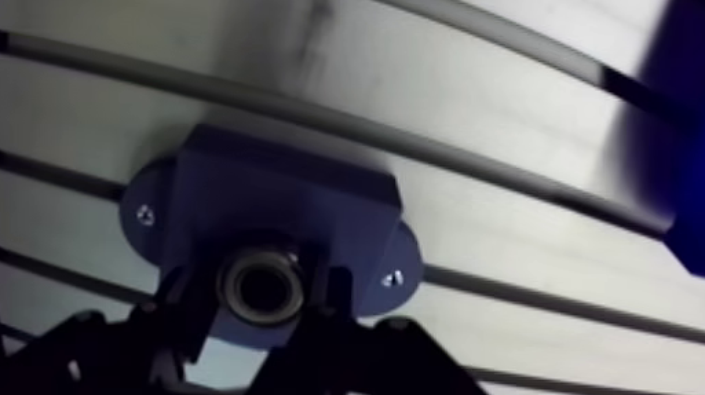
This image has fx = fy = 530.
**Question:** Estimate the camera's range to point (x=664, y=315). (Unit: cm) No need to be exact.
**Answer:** about 23cm

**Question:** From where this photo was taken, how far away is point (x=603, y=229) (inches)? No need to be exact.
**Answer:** about 8in

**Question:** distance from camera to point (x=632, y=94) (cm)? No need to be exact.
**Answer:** about 19cm

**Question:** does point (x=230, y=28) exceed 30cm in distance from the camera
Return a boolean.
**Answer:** false

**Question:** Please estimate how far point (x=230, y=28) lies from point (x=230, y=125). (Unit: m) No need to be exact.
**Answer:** about 0.04m

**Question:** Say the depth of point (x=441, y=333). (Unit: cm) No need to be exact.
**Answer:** about 23cm

